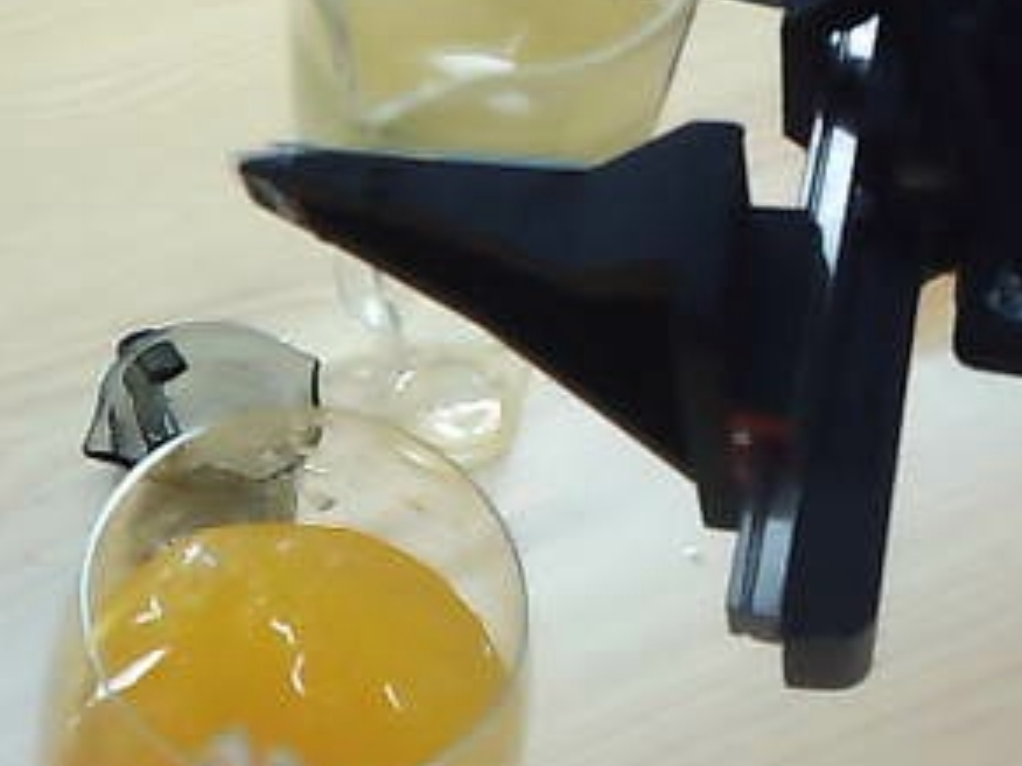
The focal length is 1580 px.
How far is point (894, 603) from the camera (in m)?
0.476
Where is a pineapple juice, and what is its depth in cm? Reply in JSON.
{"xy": [481, 15], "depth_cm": 21.6}
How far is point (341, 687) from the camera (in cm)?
21.8
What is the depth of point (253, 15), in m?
0.649
